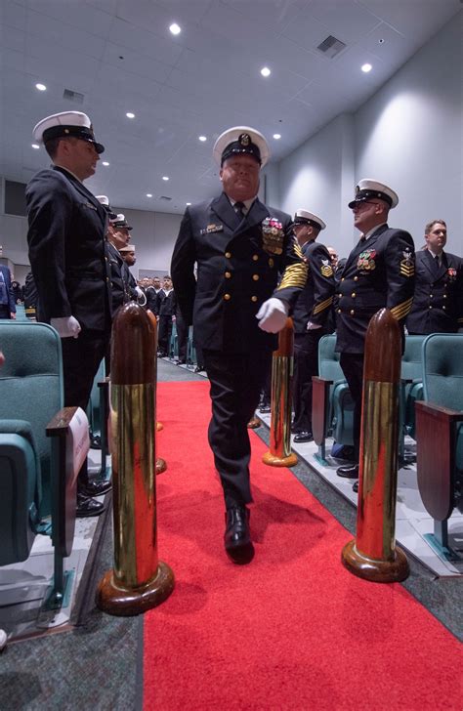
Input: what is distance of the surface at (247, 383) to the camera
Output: about 2.00 m
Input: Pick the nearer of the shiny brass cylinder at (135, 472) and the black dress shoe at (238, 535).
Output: the shiny brass cylinder
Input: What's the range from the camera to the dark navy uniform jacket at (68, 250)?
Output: about 2.17 m
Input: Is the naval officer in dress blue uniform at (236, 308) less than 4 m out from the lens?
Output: yes
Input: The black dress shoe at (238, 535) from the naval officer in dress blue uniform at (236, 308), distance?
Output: about 0.90 m
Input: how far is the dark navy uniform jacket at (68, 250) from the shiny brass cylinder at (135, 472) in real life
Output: about 1.17 m
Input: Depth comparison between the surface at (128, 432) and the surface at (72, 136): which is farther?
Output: the surface at (72, 136)
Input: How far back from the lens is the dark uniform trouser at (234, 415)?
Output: about 1.95 m
